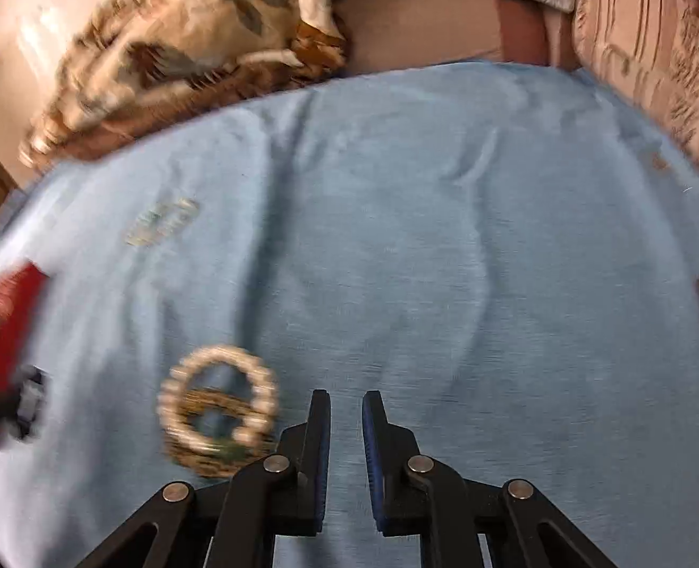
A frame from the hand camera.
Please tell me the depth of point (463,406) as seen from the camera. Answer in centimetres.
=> around 13.8cm
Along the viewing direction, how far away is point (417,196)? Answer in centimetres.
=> around 22.8cm
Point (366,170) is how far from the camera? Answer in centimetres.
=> around 25.6cm
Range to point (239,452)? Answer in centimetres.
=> around 13.1cm
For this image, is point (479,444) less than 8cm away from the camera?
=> no
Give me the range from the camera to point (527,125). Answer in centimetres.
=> around 26.7cm
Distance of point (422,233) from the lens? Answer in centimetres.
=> around 20.6cm
